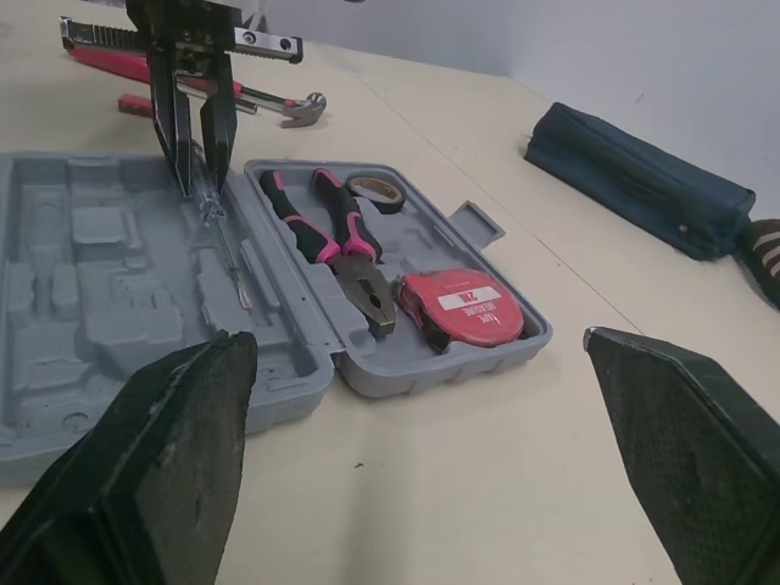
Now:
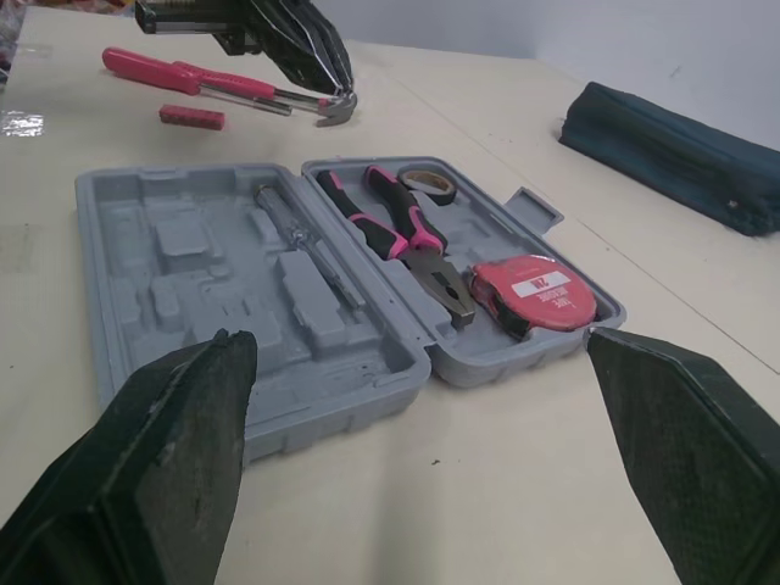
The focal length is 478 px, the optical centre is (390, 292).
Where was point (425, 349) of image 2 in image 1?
[332, 355]
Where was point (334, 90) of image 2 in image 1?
moved
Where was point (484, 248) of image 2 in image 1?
[419, 258]
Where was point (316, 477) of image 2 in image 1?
hidden
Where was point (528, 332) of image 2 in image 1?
[448, 345]
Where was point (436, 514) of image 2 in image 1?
[318, 527]
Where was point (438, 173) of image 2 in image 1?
[388, 181]
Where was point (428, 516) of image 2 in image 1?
[309, 528]
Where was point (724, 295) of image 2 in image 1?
[663, 320]
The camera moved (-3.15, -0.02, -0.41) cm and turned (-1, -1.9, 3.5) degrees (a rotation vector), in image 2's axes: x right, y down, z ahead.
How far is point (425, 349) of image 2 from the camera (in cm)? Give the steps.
In image 1: (332, 355)
Lens distortion: small
With the camera's turn undone = (332, 355) rotated by (1, 1.9, -3.5) degrees = (352, 349)
Parallax in x = 352 - 425 = -73 px
Pixels from centre = 352 - 390 = -38 px
Depth = (focal length * move right - pixels from centre * move ahead) / parallax = (478 * (-3.15) - (-38) * (-0.41)) / (-73) = (-1505.7 - 15.58) / (-73) = -1521.28 / (-73) = 20.8 cm
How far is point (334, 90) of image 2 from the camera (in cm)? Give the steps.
In image 1: it moved, so can't triangulate
Depth by eye ≈ 22.9 cm
